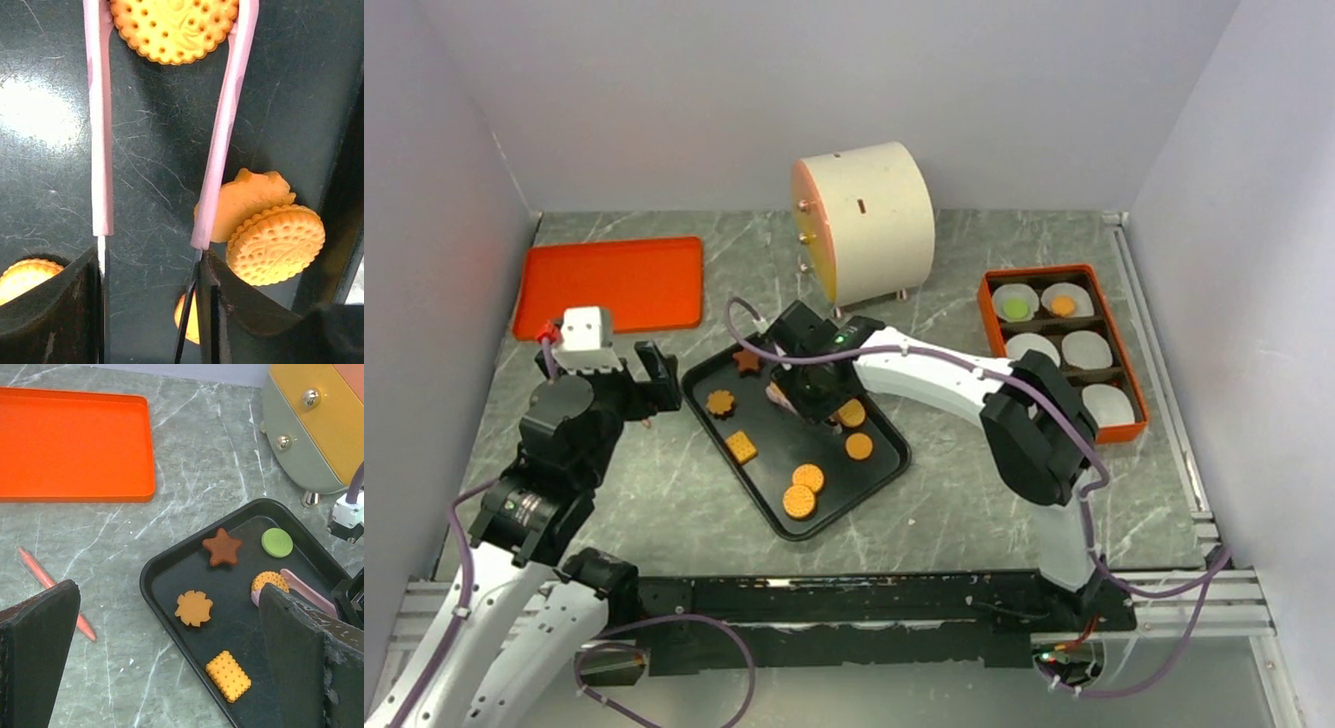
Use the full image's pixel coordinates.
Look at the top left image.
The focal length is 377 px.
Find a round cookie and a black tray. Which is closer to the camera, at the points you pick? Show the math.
Round cookie: at (175, 30), depth: about 13.4 cm
Black tray: at (19, 174), depth: about 18.3 cm
Comparison: 13.4 < 18.3
Closer: round cookie
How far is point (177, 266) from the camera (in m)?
0.204
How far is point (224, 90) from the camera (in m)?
0.126
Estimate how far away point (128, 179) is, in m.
0.183
